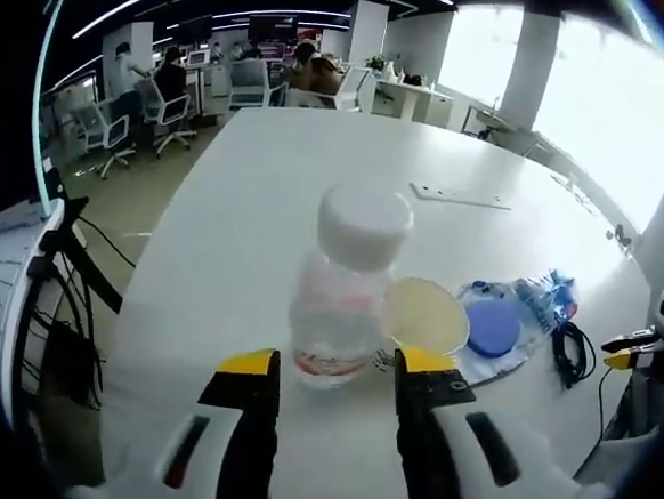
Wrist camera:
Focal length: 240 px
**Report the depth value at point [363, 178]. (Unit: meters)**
0.440

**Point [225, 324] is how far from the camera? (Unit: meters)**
0.212

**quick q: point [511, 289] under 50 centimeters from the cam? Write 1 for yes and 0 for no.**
1

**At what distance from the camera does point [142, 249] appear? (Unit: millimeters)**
1156

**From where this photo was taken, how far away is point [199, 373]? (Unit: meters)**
0.172

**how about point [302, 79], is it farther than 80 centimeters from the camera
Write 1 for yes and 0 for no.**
1

